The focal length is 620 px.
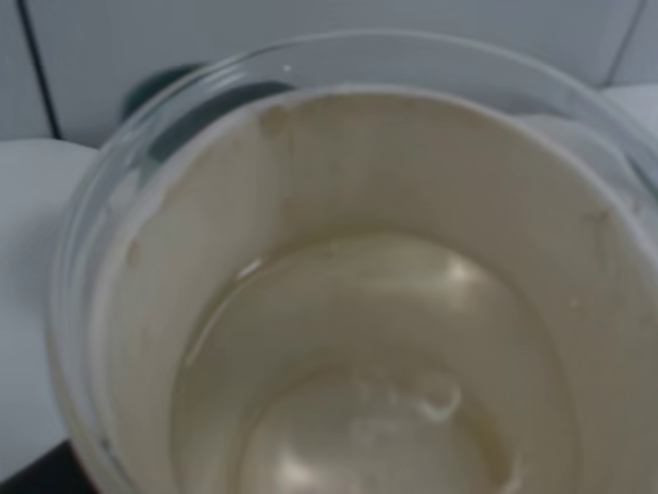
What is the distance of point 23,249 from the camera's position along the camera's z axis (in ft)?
0.827

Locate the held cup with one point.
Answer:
(307, 238)
